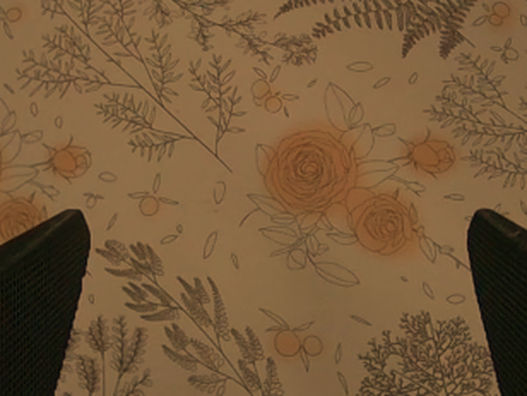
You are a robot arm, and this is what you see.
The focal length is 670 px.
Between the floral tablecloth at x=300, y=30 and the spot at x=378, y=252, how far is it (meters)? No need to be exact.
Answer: 0.12m
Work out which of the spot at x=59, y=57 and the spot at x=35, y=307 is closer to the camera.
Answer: the spot at x=35, y=307
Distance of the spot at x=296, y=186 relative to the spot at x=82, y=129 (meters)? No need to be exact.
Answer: 0.11m
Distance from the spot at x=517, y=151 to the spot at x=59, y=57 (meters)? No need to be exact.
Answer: 0.23m
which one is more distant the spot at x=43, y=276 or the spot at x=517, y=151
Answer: the spot at x=517, y=151
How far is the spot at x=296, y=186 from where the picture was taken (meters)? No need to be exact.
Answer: 0.31m
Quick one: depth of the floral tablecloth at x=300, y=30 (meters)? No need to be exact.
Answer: 0.33m
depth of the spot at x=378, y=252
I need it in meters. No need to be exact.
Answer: 0.30m
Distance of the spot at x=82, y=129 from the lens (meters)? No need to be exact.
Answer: 0.33m
